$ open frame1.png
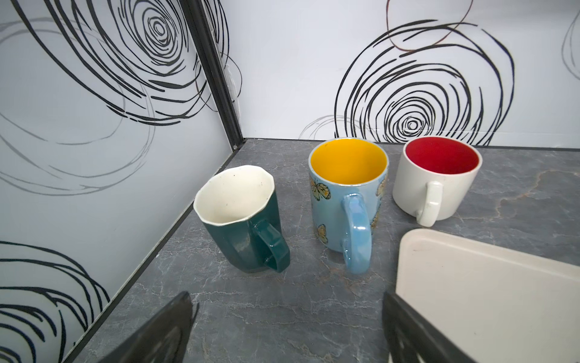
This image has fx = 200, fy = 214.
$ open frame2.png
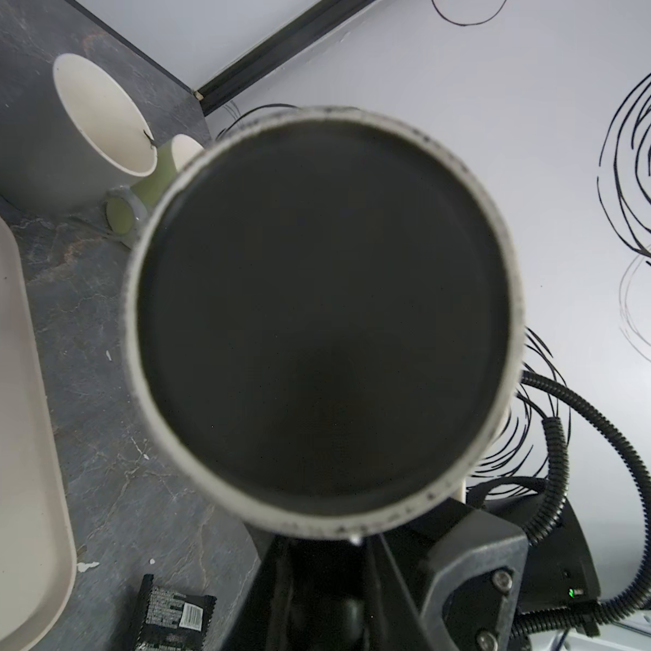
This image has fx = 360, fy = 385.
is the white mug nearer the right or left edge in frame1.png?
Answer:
right
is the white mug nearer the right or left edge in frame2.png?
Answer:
left
